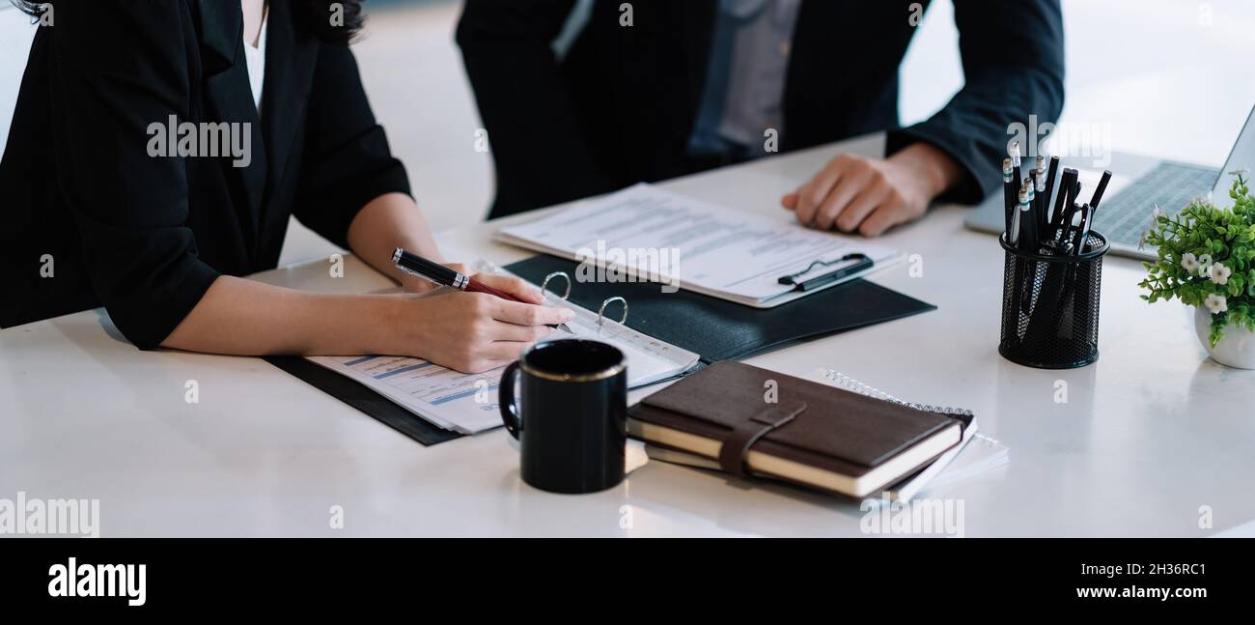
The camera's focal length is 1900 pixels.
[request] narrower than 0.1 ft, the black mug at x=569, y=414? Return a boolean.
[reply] false
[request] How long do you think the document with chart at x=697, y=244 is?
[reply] close to 1 ft
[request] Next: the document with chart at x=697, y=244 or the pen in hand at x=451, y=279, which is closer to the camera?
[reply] Going with the pen in hand.
